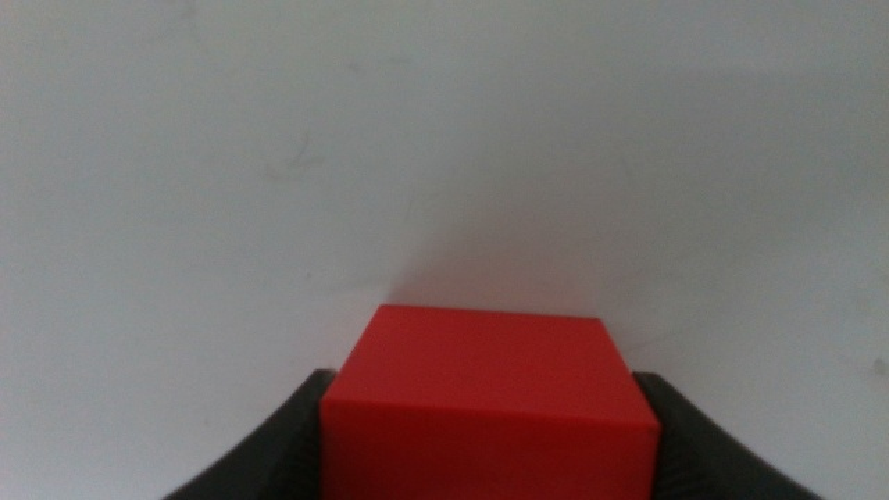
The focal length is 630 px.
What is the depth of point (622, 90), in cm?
13.7
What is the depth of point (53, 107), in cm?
14.3
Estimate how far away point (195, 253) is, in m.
0.150
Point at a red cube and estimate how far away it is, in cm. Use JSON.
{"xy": [486, 404], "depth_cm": 9.9}
